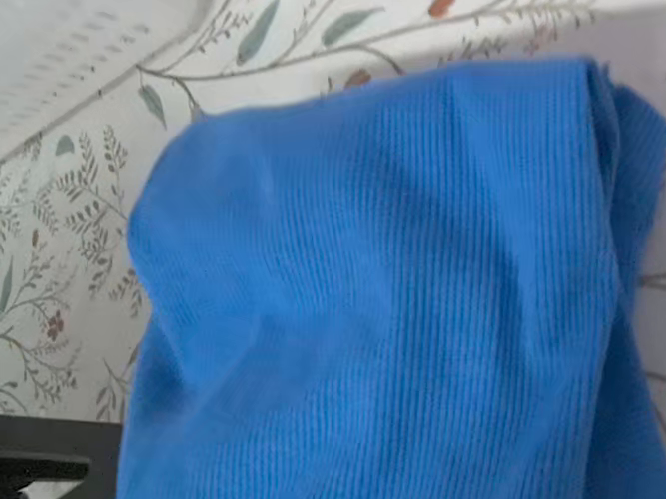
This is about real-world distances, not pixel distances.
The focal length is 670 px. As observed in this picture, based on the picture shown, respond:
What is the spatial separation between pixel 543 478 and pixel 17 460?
0.16 m

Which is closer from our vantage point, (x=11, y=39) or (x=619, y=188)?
(x=619, y=188)

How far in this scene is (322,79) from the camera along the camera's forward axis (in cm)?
27.2

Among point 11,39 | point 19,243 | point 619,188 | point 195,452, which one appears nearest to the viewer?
point 619,188

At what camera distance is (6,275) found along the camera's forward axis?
433 mm

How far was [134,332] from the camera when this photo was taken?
319 mm

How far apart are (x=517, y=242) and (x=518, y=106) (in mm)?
27

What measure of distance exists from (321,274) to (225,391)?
0.130 feet

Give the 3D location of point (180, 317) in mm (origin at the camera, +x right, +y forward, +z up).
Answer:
(-39, 201, -19)

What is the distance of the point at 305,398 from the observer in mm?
161

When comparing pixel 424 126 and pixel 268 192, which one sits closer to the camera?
pixel 424 126

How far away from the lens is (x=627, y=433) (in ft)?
0.43

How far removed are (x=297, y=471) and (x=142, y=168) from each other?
22.3cm

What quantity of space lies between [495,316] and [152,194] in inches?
4.42

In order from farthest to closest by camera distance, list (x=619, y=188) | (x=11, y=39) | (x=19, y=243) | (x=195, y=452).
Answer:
(x=19, y=243) → (x=11, y=39) → (x=195, y=452) → (x=619, y=188)

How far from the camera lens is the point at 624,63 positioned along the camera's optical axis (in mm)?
174

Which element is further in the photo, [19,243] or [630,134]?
[19,243]

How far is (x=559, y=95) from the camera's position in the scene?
13.9 centimetres

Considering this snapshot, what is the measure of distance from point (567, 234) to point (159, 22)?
0.25m

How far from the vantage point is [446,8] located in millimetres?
233

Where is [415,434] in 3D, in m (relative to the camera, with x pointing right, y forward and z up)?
(0.018, 0.144, -0.038)

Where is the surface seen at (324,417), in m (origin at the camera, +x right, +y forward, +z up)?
(-0.002, 0.156, -0.036)

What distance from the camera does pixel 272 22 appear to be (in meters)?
0.31
